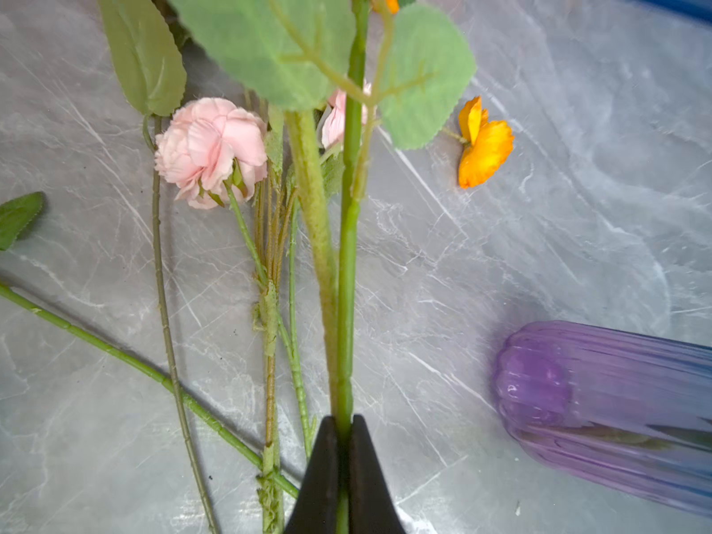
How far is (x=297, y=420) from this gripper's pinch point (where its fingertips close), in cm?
14.6

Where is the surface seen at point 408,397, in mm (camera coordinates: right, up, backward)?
(42, -99, -247)

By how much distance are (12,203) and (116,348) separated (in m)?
0.115

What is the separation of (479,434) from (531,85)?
0.341 meters

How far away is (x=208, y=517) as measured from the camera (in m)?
0.199

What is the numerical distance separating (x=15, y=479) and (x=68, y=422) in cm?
3.8

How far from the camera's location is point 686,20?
427mm

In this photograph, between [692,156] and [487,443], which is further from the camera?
[692,156]

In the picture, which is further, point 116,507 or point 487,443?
point 487,443

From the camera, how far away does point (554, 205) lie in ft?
1.038

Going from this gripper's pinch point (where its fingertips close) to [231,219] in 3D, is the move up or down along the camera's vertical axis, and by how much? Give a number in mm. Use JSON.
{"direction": "up", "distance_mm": 85}

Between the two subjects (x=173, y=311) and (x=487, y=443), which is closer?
(x=173, y=311)

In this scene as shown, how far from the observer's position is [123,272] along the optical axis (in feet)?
0.685

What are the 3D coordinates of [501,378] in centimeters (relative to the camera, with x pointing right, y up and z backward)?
(11.9, -8.5, -25.1)

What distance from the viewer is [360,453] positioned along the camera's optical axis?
0.077 m

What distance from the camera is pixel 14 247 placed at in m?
0.195

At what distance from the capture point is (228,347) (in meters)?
0.219

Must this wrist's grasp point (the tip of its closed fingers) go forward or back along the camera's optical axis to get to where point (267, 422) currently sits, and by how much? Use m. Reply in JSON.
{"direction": "forward", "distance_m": 0.116}

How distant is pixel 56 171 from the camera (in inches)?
8.17

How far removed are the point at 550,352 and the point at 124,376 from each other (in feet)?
0.986

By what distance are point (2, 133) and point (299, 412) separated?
0.944 feet

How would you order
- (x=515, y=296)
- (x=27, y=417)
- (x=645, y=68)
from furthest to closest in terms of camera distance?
(x=645, y=68), (x=515, y=296), (x=27, y=417)

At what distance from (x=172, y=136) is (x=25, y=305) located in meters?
0.139

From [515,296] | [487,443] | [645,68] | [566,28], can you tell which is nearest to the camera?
[487,443]

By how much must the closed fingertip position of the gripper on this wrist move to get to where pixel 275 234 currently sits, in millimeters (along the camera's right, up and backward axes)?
(-58, 73, -134)

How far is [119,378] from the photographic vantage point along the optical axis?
0.199m

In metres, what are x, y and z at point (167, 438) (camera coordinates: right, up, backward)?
(-0.129, -0.110, -0.201)
